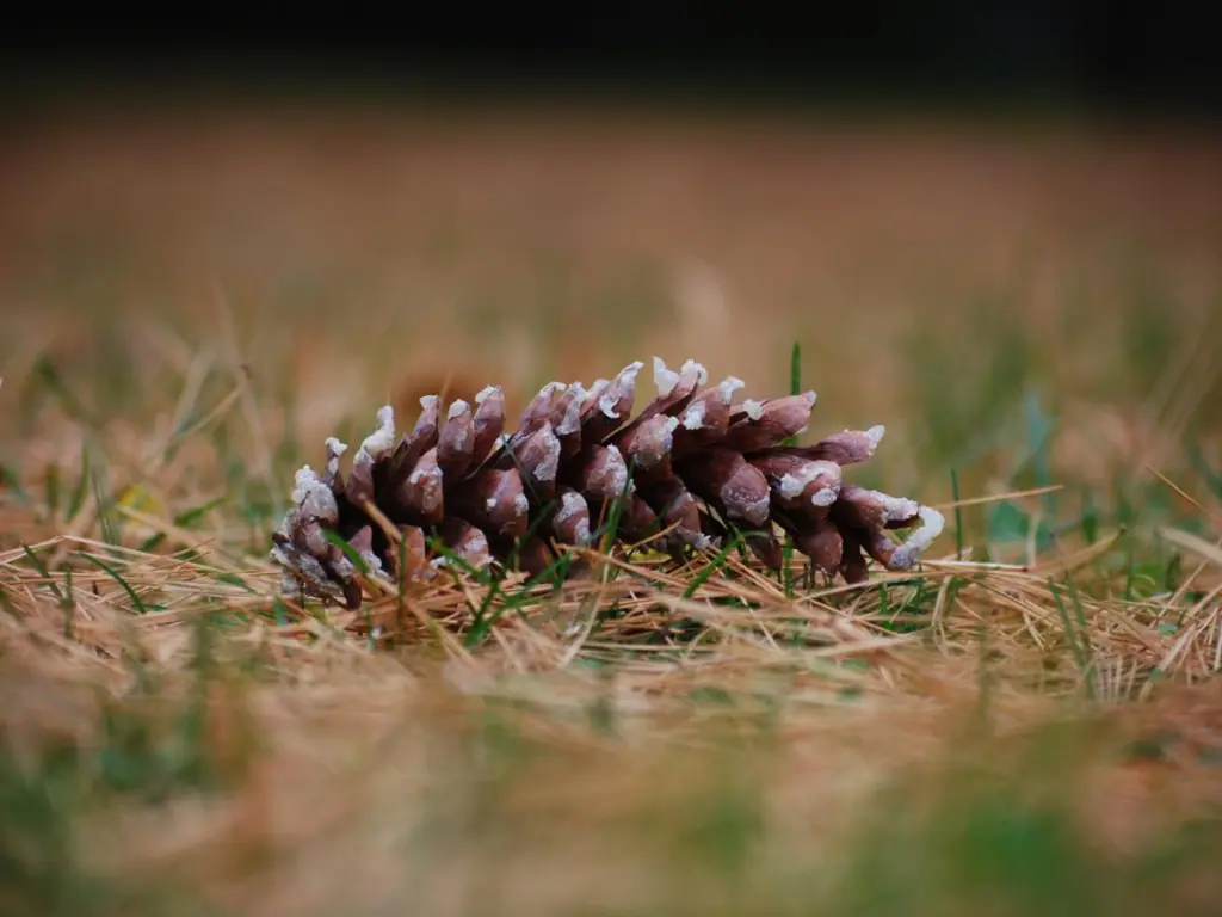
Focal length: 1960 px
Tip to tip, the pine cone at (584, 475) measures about 12.3 cm.
